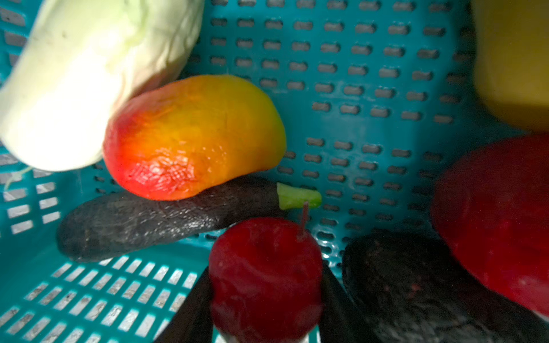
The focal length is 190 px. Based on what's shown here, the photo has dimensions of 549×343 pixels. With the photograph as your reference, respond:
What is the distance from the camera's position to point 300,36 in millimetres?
99

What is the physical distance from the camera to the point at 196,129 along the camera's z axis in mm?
72

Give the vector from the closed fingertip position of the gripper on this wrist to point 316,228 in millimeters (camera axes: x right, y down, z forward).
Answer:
(34, -14, 27)

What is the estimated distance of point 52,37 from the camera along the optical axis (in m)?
0.070

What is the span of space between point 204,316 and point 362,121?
0.369 feet

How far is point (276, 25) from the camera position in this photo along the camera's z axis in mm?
101

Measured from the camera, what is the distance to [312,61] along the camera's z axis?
10.1cm

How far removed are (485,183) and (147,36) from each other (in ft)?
0.450

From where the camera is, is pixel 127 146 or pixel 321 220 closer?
pixel 127 146

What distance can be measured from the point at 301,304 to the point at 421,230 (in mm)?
87

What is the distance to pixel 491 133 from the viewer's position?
0.094 m

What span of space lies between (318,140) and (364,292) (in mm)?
72

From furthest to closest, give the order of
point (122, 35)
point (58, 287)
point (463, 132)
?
point (58, 287), point (463, 132), point (122, 35)

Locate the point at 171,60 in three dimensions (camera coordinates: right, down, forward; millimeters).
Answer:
(-42, -45, 87)

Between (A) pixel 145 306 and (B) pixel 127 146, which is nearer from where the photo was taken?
(B) pixel 127 146

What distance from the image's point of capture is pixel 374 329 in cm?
7.8

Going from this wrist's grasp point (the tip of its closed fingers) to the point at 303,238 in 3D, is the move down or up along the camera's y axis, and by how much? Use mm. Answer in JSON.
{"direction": "up", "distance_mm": 19}

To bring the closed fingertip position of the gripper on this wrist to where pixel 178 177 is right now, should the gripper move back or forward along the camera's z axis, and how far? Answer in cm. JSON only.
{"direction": "back", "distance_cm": 1.9}

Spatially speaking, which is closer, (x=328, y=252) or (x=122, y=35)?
(x=122, y=35)

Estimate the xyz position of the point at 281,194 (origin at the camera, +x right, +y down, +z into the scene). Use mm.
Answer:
(9, 15, 106)

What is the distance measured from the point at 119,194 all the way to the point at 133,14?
0.290 feet

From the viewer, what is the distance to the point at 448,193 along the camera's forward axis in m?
0.082

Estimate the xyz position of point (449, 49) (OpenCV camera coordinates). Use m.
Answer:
(0.087, -0.051, 0.090)

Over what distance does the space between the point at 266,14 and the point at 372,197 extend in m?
0.111

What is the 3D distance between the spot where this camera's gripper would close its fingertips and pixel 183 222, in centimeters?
4.8

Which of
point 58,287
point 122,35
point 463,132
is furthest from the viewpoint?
point 58,287

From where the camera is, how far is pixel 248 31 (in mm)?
103
